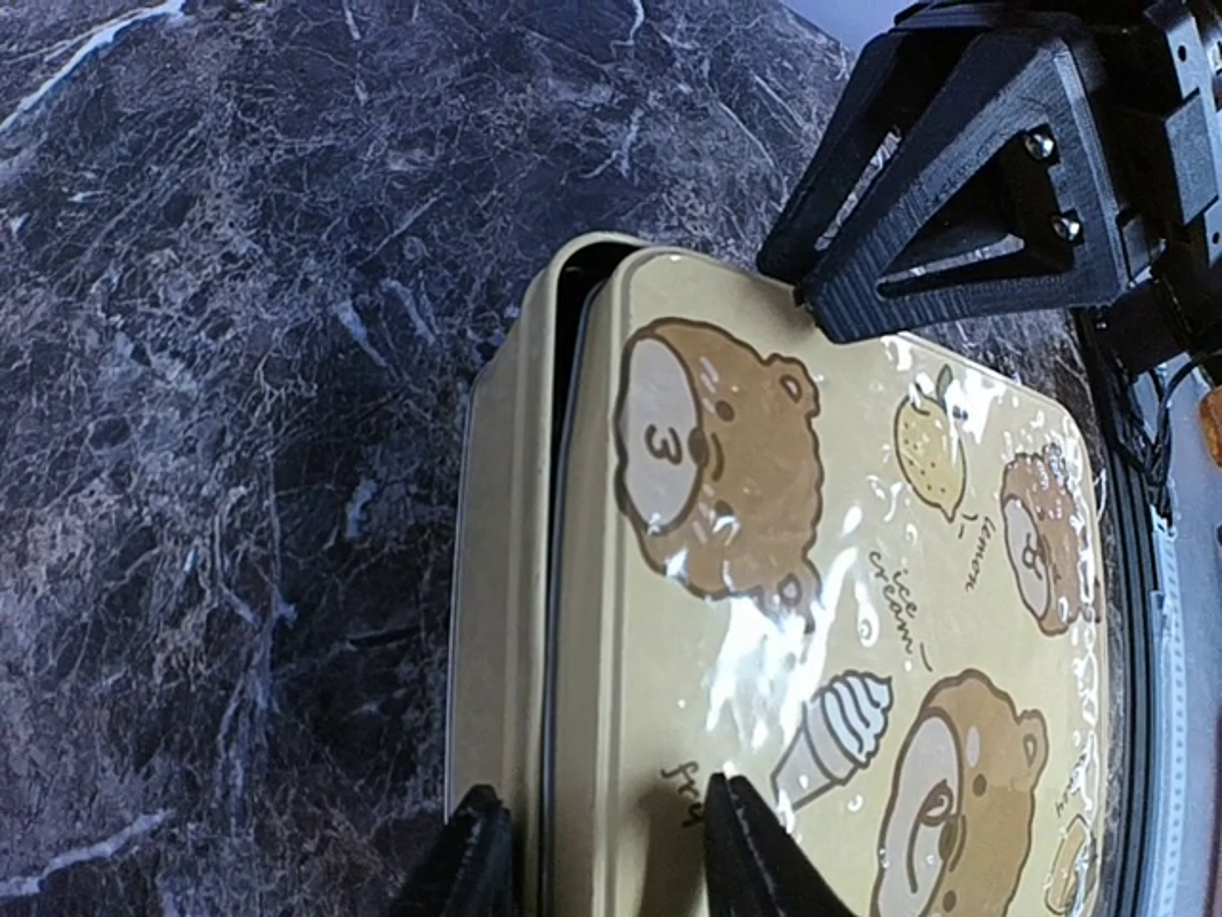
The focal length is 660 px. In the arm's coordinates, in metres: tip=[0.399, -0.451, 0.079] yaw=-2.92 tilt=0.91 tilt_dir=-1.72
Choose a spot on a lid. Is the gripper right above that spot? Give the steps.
Lid: pixel (833, 568)
Spot straight below the gripper: (611, 807)
Gap right in the image ≈ 0.048 m
Gap up in the image ≈ 0.041 m
Image right, in the arm's axes = (cos(yaw), sin(yaw)) = (cos(-2.92), sin(-2.92)) = (-0.976, -0.220)
Image up, in the arm's axes = (-sin(yaw), cos(yaw)) = (0.220, -0.976)
Move = gap right * image right + gap up * image up = 0.048 * (-0.976, -0.220) + 0.041 * (0.220, -0.976) = (-0.038, -0.051) m
Goal = tip + move = (0.399, -0.451) + (-0.038, -0.051) = (0.361, -0.502) m
Length of the move = sqrt((-0.038)^2 + (-0.051)^2) = 0.064 m
Lined up (within 0.02 m)? 0.064 >= 0.02, so no
